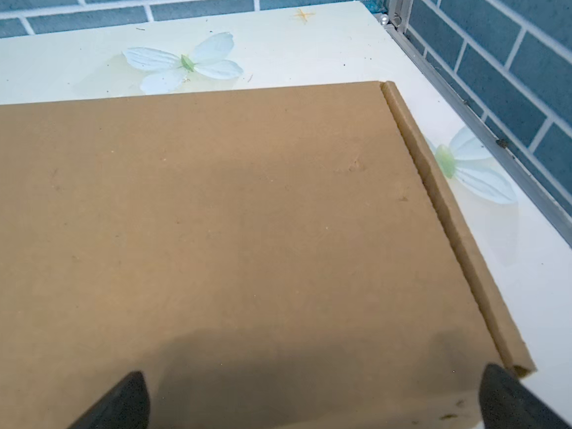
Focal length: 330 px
jaw alignment to the cardboard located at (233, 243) - 3 centimetres left and 1 centimetre up.
the cardboard distance to camera - 14 centimetres.
